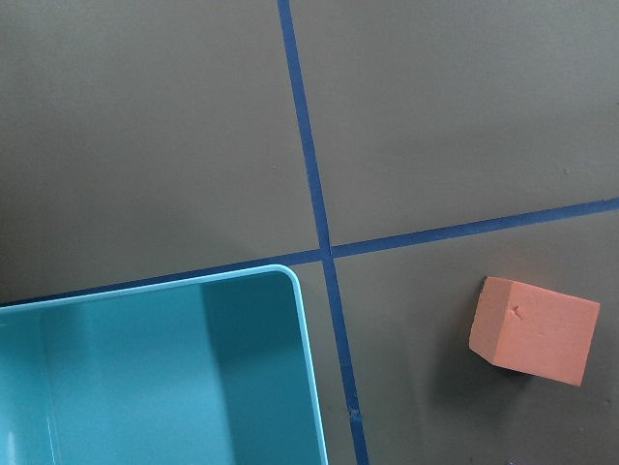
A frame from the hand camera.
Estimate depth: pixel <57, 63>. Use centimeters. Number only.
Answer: 38.6
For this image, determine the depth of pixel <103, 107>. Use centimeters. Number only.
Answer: 38.4
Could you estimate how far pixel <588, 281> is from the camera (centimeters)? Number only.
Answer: 37.0
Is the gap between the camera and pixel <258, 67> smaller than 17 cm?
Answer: No
